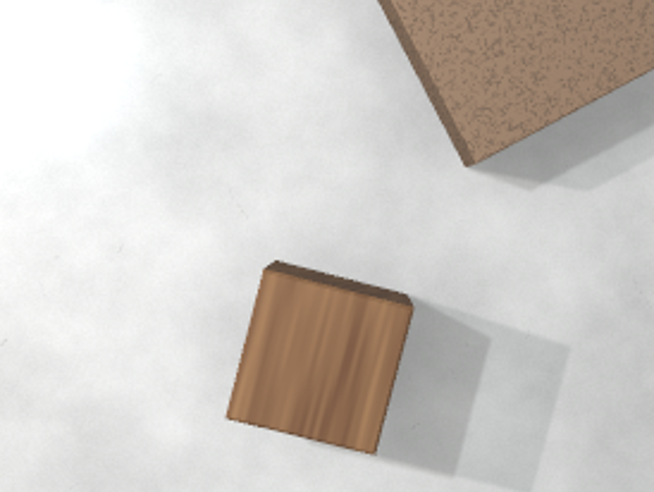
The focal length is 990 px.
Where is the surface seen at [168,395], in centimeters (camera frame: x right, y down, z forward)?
(-6.2, 5.9, 39.5)

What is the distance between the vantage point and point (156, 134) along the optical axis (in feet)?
1.283

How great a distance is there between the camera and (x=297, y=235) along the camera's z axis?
39.1 centimetres

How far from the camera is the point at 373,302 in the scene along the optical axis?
1.109ft

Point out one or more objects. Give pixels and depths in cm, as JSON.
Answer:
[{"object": "block", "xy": [321, 357], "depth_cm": 33.9}]

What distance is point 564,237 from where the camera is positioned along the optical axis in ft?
1.272

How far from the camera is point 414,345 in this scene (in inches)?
15.41

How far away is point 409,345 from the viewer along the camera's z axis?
0.391 meters

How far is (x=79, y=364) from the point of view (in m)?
0.396

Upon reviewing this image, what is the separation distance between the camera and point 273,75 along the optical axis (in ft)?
1.275
